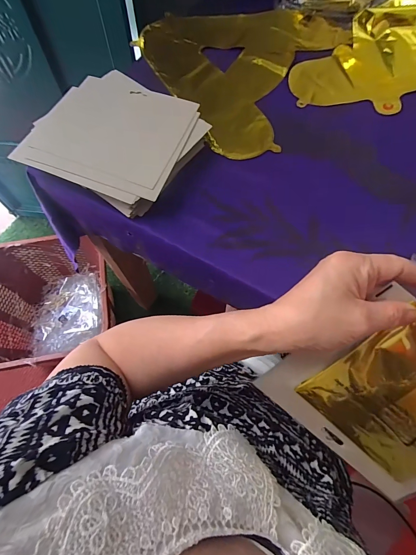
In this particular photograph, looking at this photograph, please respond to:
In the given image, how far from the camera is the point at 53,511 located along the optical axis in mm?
158

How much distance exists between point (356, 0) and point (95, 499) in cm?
81.9

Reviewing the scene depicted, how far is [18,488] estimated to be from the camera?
15.8 centimetres

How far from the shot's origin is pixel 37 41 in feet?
2.084

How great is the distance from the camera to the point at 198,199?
0.454 metres

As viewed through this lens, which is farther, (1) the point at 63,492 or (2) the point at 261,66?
(2) the point at 261,66

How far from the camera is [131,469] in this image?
0.627 feet

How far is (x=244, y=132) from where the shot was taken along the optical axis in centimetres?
47.3

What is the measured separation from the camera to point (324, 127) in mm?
497

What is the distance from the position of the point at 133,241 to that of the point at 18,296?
855 millimetres

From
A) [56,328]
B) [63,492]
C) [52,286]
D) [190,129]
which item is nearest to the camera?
[63,492]

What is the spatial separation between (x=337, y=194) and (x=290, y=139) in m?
0.124

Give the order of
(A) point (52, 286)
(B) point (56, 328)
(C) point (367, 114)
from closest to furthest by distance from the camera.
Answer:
(C) point (367, 114)
(B) point (56, 328)
(A) point (52, 286)

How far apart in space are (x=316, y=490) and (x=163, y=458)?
7.88 inches

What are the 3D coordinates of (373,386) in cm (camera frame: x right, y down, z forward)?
(14.9, 9.8, 28.3)

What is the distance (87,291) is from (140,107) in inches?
31.24

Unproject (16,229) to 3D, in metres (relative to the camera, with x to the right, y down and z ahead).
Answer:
(-0.943, -0.239, 1.372)

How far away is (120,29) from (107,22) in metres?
0.027

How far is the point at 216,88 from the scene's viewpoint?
19.90 inches

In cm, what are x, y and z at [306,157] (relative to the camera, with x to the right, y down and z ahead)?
(16.5, -20.5, 50.8)

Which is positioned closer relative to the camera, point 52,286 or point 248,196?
point 248,196

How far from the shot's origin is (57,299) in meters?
1.124

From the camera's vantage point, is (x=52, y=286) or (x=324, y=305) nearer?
(x=324, y=305)
